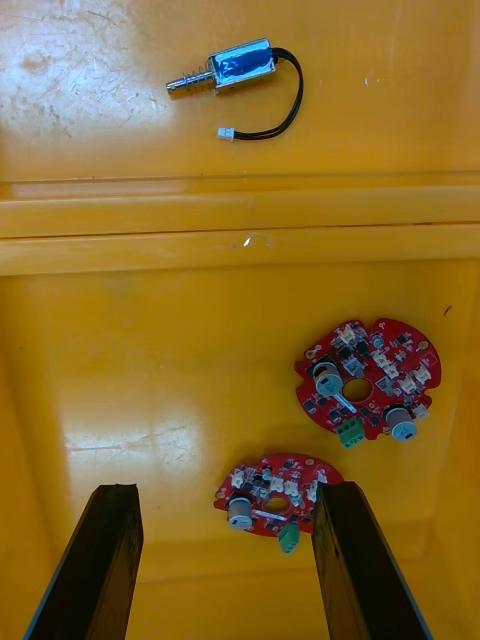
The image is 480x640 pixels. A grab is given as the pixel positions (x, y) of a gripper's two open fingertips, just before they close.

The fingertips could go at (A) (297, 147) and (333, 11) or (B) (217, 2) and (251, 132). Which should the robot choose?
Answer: B

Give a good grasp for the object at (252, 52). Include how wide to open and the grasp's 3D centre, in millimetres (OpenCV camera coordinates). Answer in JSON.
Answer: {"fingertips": [[228, 26], [241, 112]], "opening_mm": 39, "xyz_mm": [2, -120, 196]}

